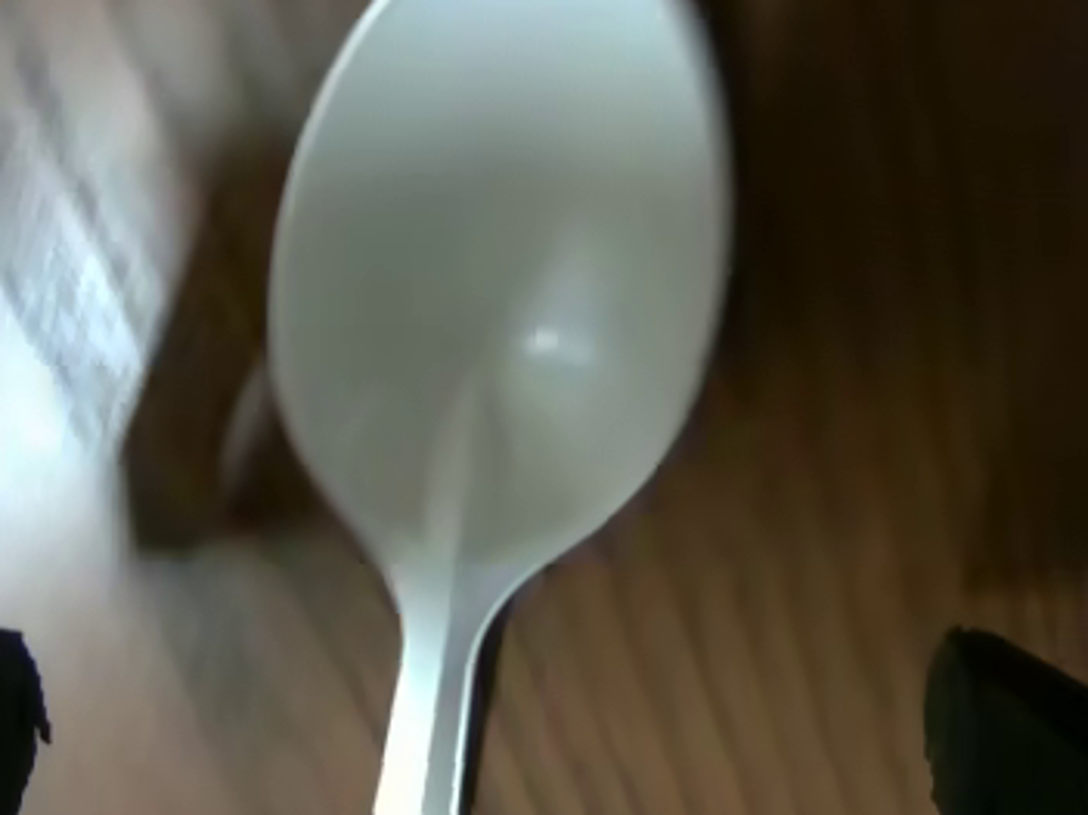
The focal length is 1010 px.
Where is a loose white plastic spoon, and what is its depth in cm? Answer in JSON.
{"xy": [506, 302], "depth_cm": 9.0}
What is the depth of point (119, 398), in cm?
10.1
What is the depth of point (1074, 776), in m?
0.072
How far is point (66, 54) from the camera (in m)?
0.089
